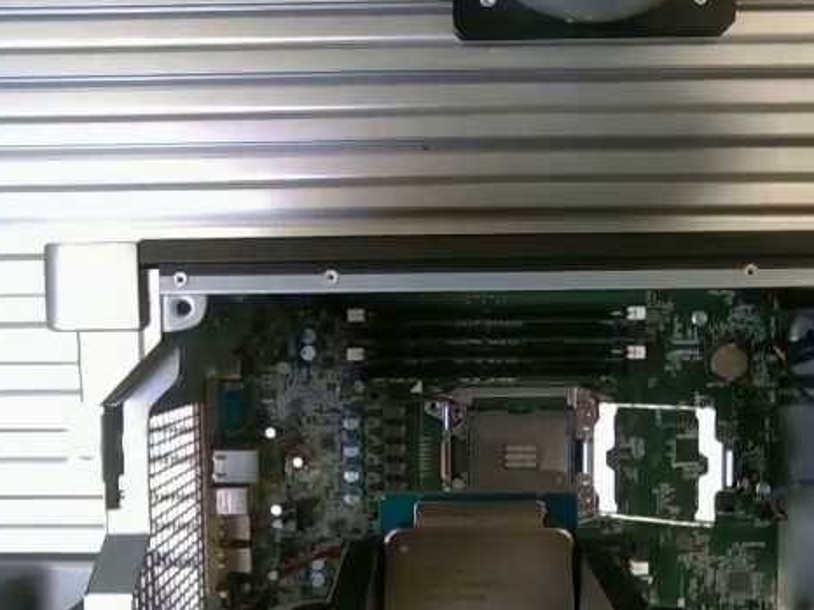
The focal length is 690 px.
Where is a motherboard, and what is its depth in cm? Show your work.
Pixel: (620, 399)
Edge pixels: (213, 472), (779, 467)
Apparent span = sqrt((779 - 213)^2 + (472 - 467)^2) = 566 px
True span ≈ 30.4 cm
Depth = focal length * true span / apparent span = 690 * 30.4 / 566 = 37.1 cm
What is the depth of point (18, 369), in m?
0.401
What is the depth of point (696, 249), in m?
0.224
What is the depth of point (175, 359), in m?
0.244
